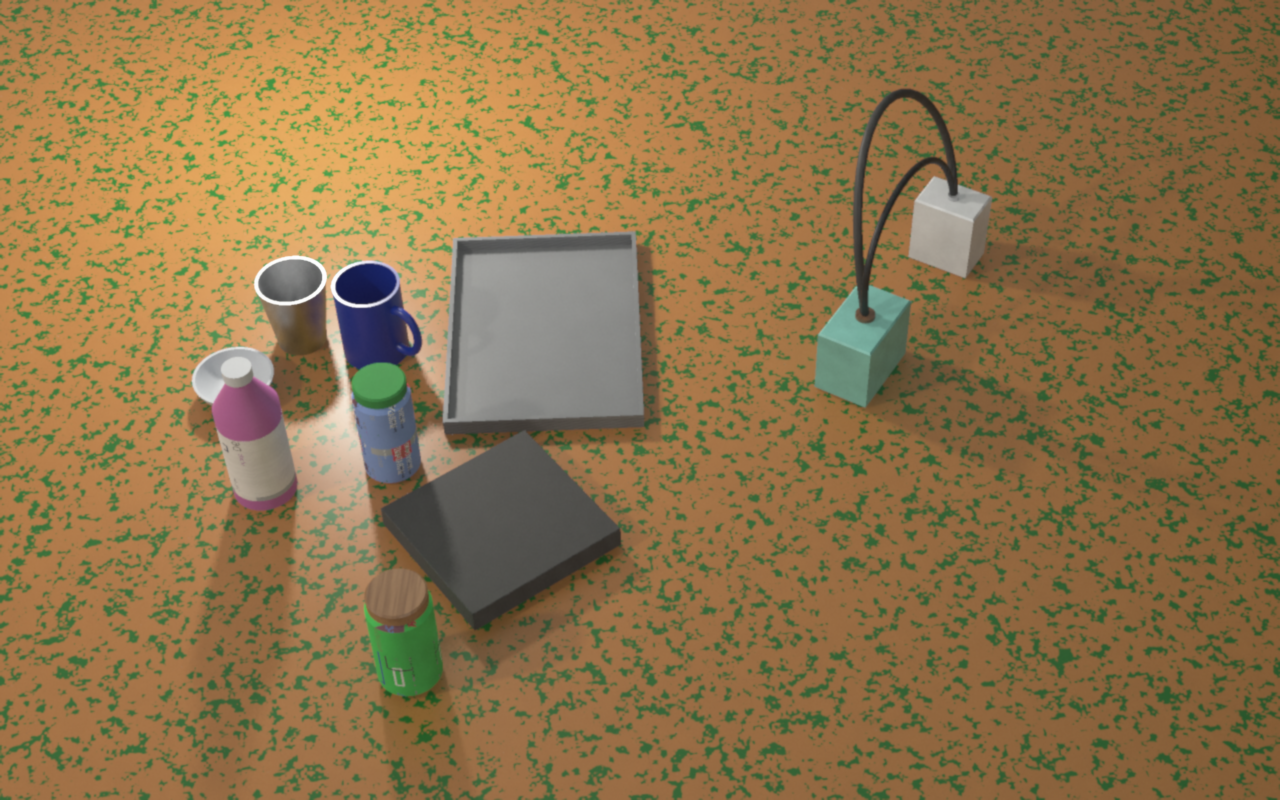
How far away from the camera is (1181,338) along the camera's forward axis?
2120 millimetres

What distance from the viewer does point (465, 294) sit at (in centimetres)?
219.1

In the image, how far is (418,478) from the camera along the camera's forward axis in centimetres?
199.8

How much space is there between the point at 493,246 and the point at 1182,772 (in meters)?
1.00

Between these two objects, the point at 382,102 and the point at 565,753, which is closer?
the point at 565,753

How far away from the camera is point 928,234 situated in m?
2.18

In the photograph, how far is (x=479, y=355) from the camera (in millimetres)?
2120

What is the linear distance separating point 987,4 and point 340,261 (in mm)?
978

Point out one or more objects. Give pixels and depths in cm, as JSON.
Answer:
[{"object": "mug", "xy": [373, 315], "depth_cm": 205.0}, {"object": "cup", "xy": [295, 303], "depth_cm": 205.8}]

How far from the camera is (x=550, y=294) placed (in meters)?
2.19

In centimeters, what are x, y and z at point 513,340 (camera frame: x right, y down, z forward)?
(-14.4, -6.8, 213.6)

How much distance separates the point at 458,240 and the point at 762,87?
492 millimetres

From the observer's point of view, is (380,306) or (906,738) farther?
(380,306)

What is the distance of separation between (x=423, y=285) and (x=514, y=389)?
0.691 ft

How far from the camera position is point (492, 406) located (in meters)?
2.06

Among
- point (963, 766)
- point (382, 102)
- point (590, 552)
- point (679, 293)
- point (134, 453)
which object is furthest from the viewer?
point (382, 102)

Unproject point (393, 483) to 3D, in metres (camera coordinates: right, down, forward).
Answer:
(-0.262, 0.089, 1.993)

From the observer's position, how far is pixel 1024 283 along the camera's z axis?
86.16 inches
